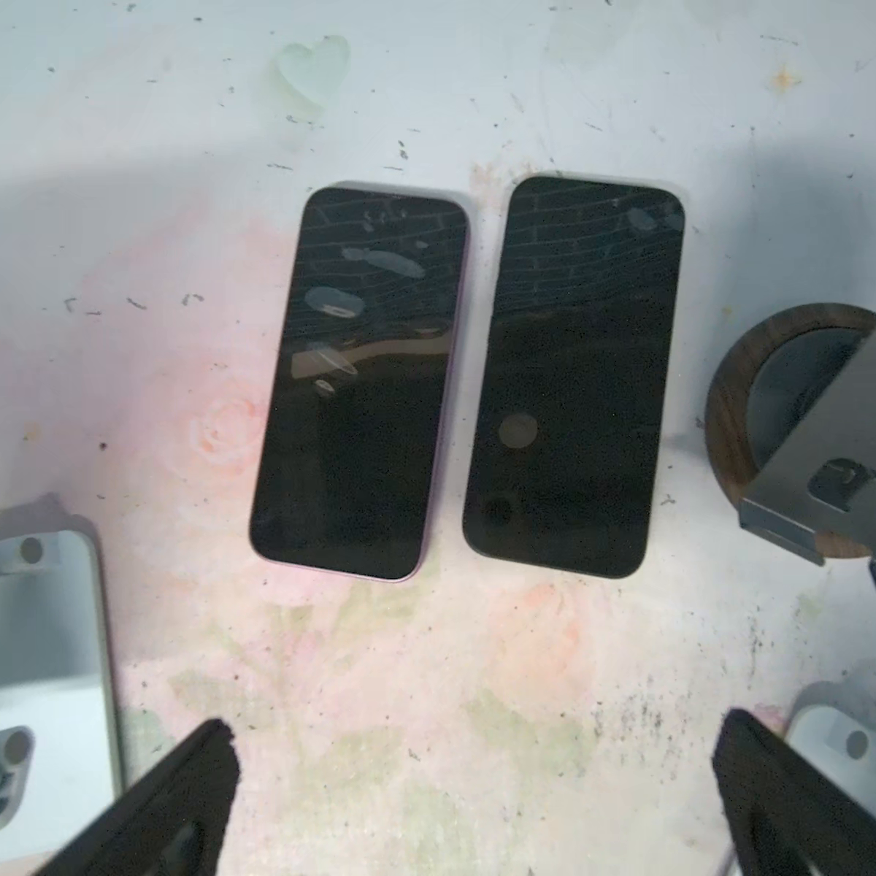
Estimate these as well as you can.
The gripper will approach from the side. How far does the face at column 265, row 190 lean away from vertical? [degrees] 90
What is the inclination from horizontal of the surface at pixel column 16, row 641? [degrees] 5
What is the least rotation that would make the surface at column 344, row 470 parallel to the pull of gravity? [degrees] 89
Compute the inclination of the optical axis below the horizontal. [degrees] 79
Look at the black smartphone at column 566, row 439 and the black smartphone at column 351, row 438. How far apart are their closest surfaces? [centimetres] 1.4
